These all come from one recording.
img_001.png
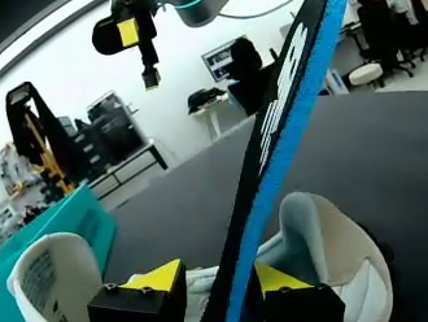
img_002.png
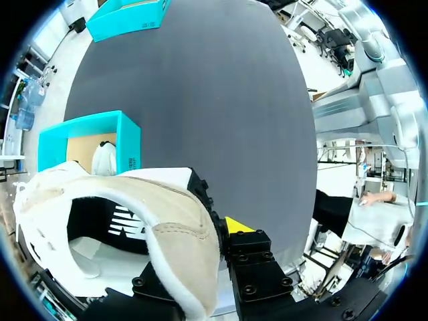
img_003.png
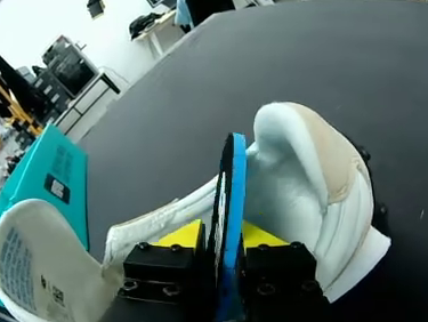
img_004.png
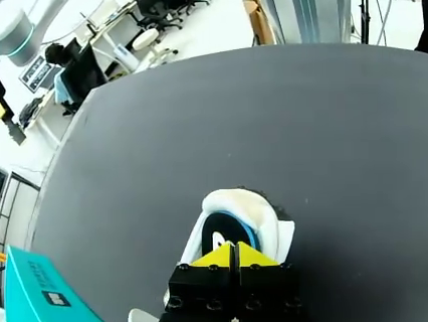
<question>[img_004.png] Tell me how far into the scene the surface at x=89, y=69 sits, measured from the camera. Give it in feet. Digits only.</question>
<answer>5.3</answer>
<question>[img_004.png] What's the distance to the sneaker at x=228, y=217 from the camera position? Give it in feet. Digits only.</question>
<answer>0.5</answer>
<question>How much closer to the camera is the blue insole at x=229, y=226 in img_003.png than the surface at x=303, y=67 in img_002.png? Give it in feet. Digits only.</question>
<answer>3.8</answer>
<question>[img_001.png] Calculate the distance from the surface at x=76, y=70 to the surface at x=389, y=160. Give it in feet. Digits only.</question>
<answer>10.6</answer>
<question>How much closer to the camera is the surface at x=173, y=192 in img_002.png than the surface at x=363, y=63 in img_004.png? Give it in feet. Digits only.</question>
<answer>0.7</answer>
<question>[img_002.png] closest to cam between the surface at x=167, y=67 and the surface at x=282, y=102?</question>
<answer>surface at x=167, y=67</answer>
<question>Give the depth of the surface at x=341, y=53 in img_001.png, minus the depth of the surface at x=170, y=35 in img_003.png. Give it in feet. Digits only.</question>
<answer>2.2</answer>
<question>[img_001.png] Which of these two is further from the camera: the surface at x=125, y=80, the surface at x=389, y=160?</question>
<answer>surface at x=125, y=80</answer>
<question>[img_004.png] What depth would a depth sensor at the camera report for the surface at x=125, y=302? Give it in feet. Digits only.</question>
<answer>0.9</answer>
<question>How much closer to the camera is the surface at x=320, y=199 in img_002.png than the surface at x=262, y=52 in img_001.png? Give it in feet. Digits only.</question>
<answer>7.3</answer>
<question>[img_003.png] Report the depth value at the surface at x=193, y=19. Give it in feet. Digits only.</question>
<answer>5.8</answer>
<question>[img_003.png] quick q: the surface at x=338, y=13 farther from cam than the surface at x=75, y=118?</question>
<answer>no</answer>
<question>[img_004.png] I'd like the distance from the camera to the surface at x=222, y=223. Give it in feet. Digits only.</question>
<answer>0.6</answer>
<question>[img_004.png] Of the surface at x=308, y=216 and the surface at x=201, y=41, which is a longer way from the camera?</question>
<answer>surface at x=201, y=41</answer>
